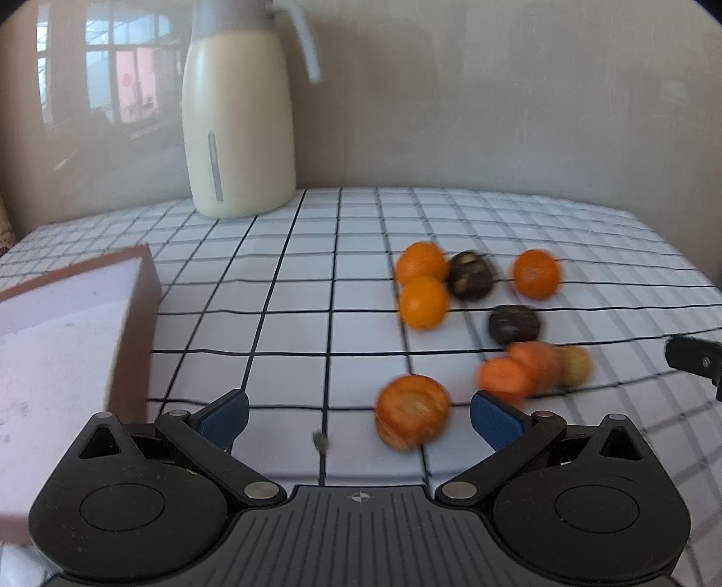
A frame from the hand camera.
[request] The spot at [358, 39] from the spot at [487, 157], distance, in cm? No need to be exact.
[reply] About 25 cm.
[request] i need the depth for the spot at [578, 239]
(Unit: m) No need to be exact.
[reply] About 0.34 m.
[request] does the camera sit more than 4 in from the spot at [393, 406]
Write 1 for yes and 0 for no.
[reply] 1
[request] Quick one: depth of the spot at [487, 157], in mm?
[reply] About 430 mm.
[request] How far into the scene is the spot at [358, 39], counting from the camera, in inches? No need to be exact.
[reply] About 13 in.
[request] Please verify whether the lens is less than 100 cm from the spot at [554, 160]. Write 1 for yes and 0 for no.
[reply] 1
